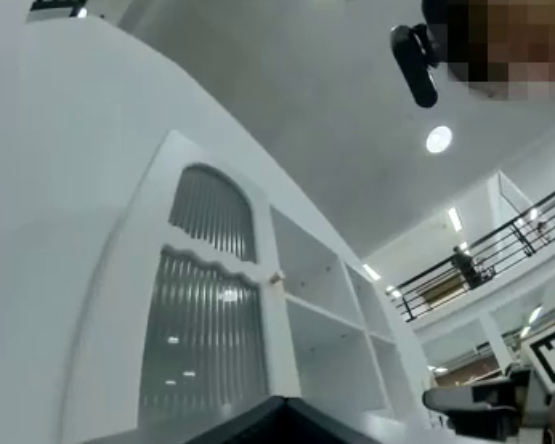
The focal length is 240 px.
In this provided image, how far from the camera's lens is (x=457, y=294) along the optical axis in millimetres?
4321

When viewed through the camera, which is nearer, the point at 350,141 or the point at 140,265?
the point at 140,265

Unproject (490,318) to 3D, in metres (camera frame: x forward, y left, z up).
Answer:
(3.231, -3.807, -1.495)

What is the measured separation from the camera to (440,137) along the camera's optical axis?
3.884 meters

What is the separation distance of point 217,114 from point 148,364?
179.7cm

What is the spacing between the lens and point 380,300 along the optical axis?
98.7cm

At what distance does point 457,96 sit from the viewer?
412.6 cm

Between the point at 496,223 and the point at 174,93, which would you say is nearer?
the point at 174,93

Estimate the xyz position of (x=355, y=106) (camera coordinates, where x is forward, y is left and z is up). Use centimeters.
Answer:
(448.1, -144.4, 223.6)

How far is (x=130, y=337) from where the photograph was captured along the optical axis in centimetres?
20.7

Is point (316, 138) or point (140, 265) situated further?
point (316, 138)

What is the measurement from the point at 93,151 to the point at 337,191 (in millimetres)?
5420

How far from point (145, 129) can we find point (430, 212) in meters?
6.647

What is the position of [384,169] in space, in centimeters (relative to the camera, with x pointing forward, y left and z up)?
(530.5, -237.0, 125.4)

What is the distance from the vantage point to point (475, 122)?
172.17 inches

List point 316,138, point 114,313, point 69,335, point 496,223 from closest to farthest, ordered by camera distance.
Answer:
point 114,313 → point 69,335 → point 316,138 → point 496,223

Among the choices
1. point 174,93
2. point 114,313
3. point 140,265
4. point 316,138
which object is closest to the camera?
point 114,313

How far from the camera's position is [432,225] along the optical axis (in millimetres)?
5798

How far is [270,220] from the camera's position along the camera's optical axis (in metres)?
0.602

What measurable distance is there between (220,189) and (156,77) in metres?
1.346

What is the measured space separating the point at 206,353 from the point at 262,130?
4893 millimetres

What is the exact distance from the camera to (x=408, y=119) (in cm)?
456.9

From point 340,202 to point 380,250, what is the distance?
1.818 m
